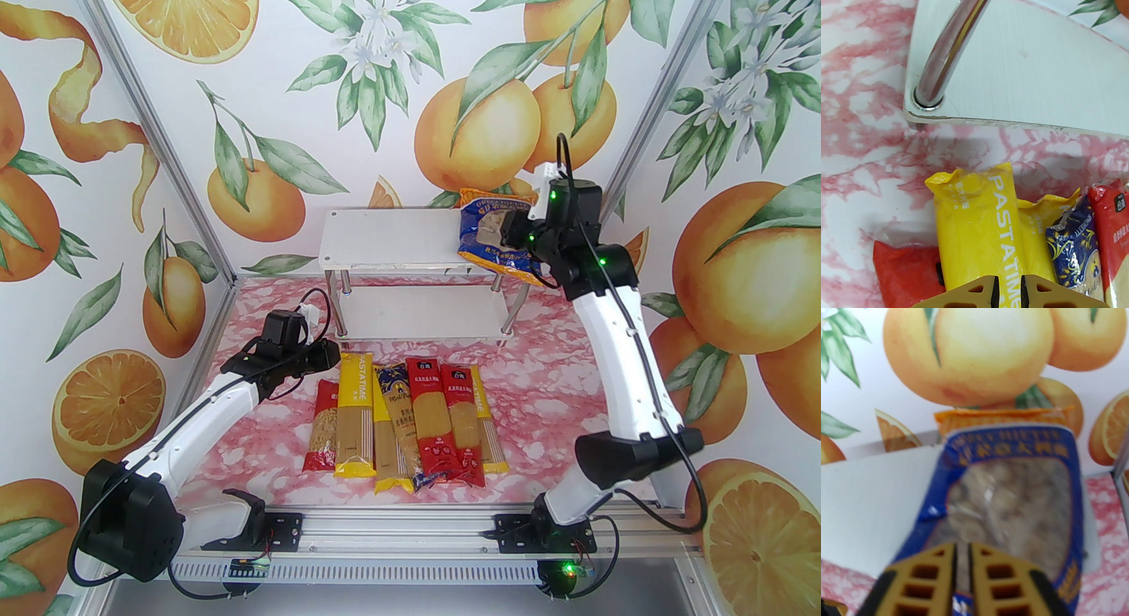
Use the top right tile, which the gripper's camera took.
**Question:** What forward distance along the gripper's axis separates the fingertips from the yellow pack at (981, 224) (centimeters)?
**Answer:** ~8.5cm.

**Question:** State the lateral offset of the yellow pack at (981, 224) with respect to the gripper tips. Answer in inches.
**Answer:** Left 0.5in.

